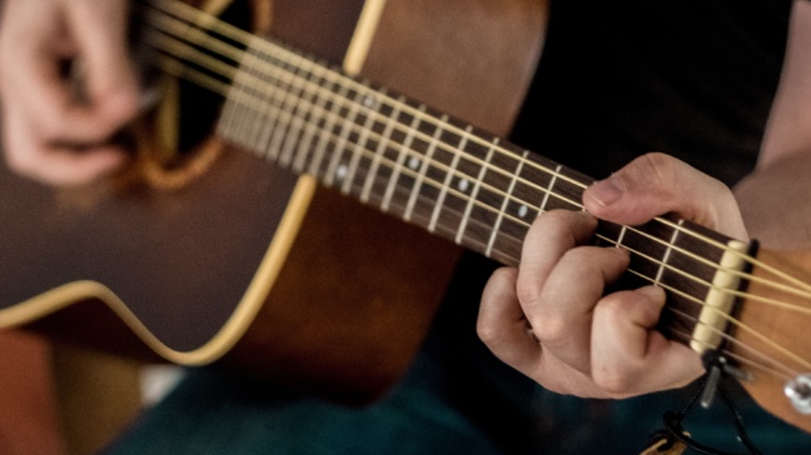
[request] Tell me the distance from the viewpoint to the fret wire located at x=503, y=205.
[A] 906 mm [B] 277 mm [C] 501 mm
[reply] C
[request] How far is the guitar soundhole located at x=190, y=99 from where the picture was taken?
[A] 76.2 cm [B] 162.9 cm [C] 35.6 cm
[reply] A
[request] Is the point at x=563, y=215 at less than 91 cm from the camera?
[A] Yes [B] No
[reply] A
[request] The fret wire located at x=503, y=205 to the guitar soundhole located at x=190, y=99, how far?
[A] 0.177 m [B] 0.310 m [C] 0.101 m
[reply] B
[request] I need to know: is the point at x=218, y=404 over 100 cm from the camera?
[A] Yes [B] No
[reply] B
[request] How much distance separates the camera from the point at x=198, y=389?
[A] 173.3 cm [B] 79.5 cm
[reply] B
